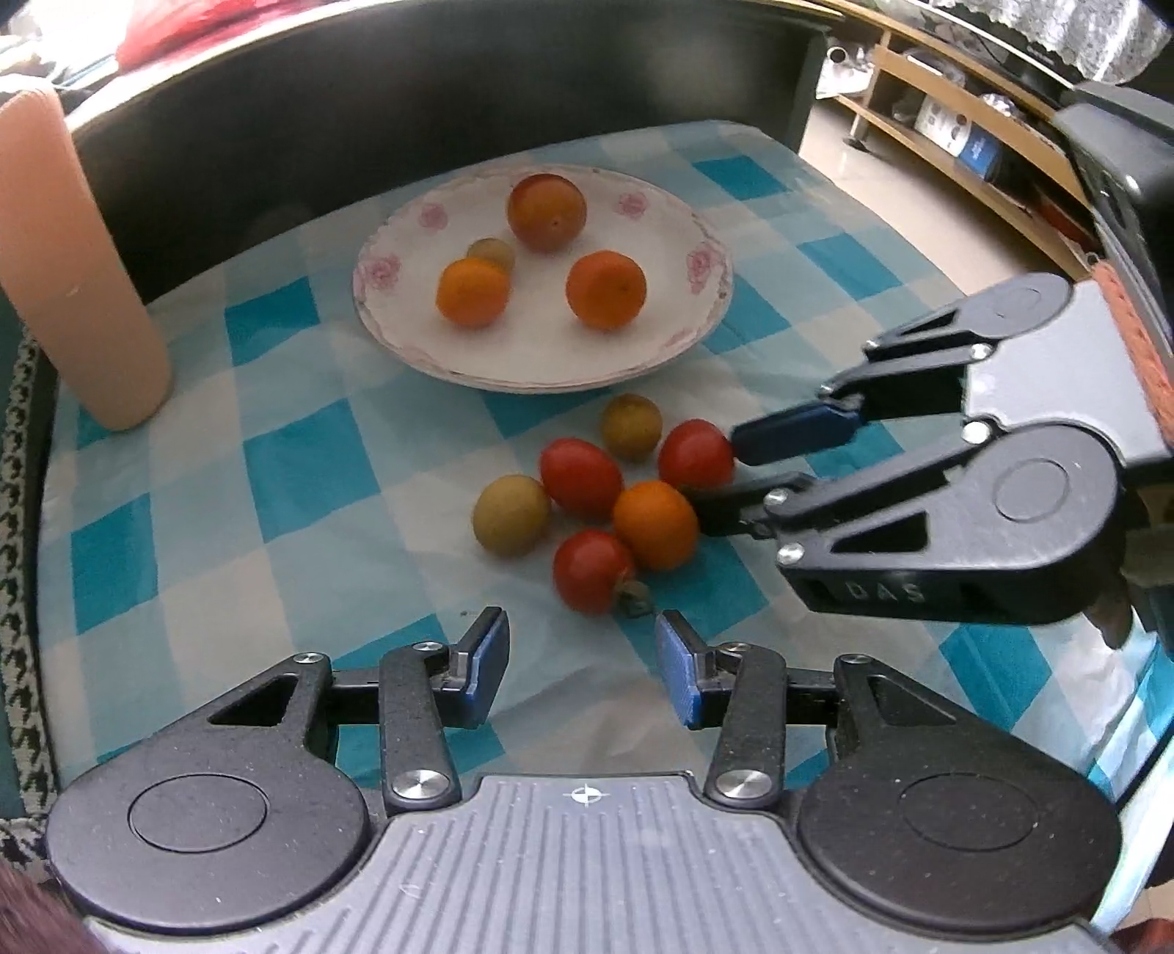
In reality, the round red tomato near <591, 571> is 2.8cm wide.
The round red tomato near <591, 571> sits 17.7cm from the camera.
